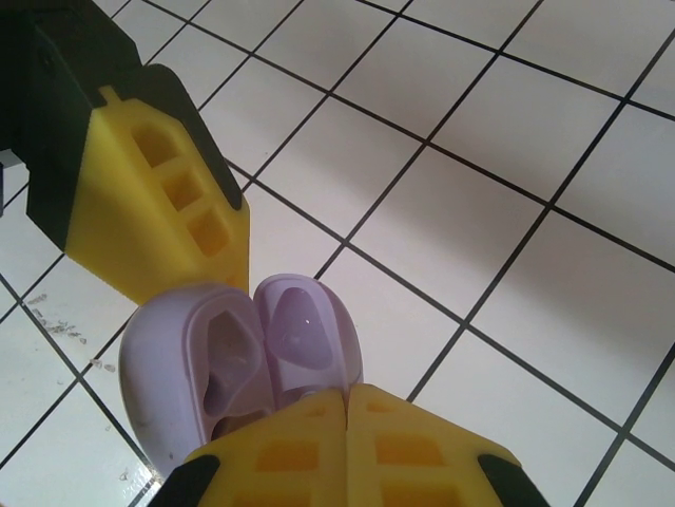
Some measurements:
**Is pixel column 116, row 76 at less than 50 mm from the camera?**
Nope

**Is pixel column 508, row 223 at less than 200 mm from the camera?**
Nope

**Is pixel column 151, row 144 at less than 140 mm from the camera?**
Yep

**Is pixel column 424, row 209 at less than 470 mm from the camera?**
Yep

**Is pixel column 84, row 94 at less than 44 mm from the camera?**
Nope

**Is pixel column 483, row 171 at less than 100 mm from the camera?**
Nope

